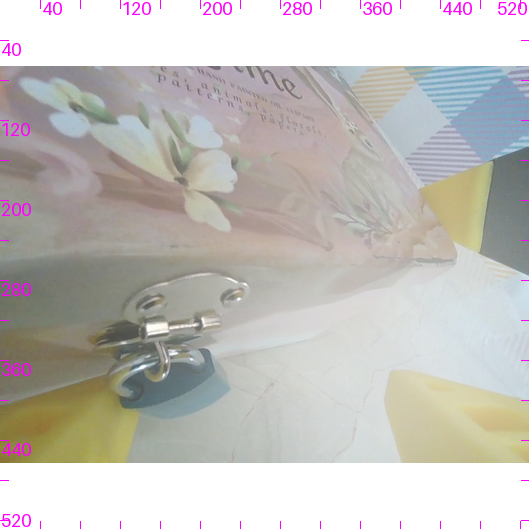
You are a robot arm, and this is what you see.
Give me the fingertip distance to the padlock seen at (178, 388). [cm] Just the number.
2.5
